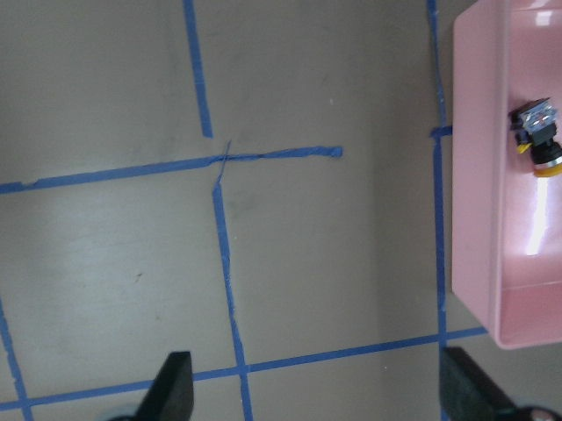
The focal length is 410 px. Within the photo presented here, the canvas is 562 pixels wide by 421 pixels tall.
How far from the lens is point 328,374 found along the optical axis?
1.554ft

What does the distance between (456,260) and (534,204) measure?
109 millimetres

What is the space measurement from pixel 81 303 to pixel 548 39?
56.1 cm

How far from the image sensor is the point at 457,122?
41.3 cm

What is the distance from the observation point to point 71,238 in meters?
0.420

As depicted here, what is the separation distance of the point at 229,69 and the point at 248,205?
0.448 feet

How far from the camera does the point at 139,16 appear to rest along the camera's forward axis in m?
0.382

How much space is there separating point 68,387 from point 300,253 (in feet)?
0.982

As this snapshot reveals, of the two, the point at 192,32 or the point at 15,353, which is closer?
the point at 192,32

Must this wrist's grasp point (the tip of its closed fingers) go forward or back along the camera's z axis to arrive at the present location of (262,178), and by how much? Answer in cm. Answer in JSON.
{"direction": "forward", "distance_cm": 26.2}

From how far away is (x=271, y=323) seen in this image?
45.6cm

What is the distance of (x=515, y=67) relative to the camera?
420 mm

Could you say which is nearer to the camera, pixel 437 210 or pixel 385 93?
pixel 385 93

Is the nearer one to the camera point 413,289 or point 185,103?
point 185,103

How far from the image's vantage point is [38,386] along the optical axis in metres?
0.449

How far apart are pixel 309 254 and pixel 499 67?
0.248 metres

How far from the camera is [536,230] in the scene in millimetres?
458

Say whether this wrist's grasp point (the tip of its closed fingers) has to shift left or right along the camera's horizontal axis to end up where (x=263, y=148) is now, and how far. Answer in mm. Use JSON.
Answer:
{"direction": "left", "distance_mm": 31}

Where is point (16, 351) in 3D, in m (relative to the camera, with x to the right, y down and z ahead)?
(-0.288, 0.151, 0.439)

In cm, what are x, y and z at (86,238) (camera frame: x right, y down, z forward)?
(-20.2, 2.7, 42.1)

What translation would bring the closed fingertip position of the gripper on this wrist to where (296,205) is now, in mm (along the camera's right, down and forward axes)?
(3, -64, 271)

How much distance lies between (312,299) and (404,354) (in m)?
0.132

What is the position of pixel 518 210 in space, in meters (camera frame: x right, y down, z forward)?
(0.263, -0.001, 0.452)

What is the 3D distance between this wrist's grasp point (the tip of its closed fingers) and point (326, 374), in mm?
342

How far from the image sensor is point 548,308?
43.1 cm
